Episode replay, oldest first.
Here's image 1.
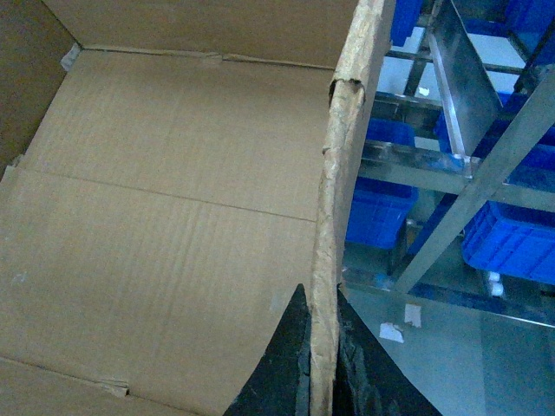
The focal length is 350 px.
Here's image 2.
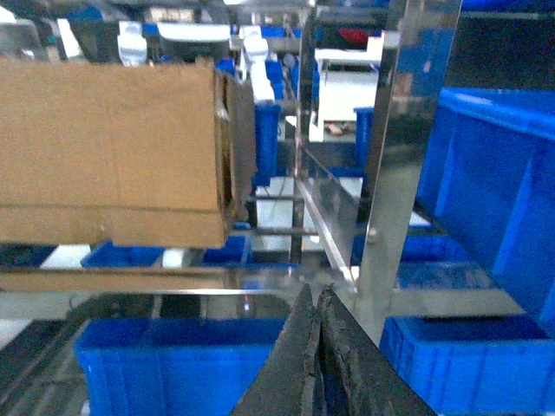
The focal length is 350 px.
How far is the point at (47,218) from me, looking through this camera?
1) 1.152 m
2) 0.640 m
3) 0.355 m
3)
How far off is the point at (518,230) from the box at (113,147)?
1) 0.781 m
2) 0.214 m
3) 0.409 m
3)
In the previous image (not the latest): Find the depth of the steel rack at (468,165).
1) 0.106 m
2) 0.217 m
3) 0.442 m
3)
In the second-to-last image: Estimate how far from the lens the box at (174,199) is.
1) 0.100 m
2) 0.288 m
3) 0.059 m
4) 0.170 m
2)
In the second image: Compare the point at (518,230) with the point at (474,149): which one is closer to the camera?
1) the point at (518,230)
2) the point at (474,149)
1)
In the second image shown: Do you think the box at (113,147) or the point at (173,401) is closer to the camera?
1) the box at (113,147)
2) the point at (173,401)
1)
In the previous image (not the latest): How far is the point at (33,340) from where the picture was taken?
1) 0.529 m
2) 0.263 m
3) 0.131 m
2)
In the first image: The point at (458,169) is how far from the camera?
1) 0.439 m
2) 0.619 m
1)
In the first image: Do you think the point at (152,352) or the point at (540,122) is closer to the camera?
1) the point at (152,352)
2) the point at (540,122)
1)
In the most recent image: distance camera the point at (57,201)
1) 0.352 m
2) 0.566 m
1)
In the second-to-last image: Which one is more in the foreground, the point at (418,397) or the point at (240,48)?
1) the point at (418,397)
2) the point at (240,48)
1)
